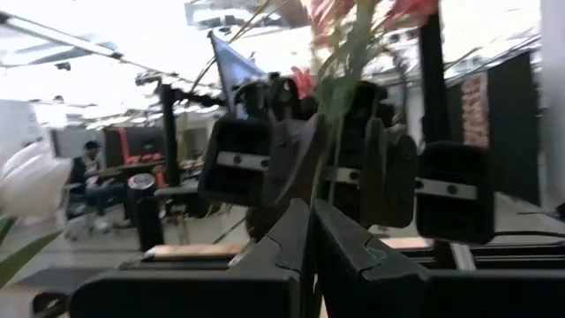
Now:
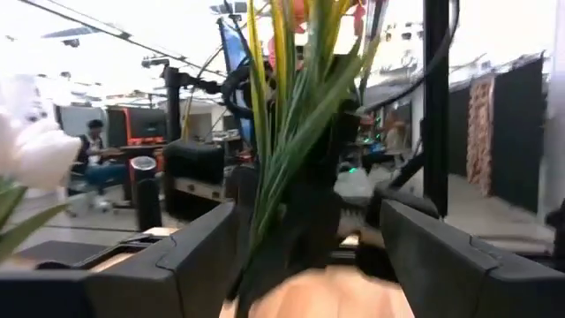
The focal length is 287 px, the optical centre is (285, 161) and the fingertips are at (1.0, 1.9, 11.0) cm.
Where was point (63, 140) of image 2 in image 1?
[50, 164]
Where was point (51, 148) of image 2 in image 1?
[37, 174]
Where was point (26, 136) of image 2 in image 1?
[12, 163]
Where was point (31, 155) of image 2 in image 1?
[16, 183]
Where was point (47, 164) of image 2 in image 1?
[35, 191]
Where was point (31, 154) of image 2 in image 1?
[16, 181]
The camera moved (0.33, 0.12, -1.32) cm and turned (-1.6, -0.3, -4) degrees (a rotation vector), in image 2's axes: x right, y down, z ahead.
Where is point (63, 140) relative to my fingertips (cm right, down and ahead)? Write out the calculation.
In image 1: (50, 164)
Lens distortion: small
Without the rotation = (50, 164) rotated by (1.6, 0.3, 4) degrees = (53, 140)
Disparity in x = 53 - 63 = -10 px
Pixels from centre = 53 - 285 = -232 px
Depth = (focal length * move right - pixels from centre * move ahead) / disparity = (287 * 0.33 - (-232) * (-1.32)) / (-10) = (94.71 - 306.24) / (-10) = -211.53 / (-10) = 21.2 cm
Right of the camera ≈ -16.7 cm
Down from the camera ≈ -1.6 cm
From the fingertips = (right, down, depth) - fingertips = (-16.7, -1.6, 21.2) - (1.0, 1.9, 11.0) = (-17.7, -3.5, 10.2) cm
Would the fingertips close on that exact spot? no
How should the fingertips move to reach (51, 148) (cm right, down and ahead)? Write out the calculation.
In image 1: (37, 174)
Lens distortion: small, but the point shifts too little to triangulate reliably
Depth ≈ 20.5 cm
Right of the camera ≈ -16.9 cm
Down from the camera ≈ -0.9 cm
From the fingertips = (right, down, depth) - fingertips = (-16.9, -0.9, 20.5) - (1.0, 1.9, 11.0) = (-17.9, -2.8, 9.5) cm
Would the fingertips close on that exact spot? no
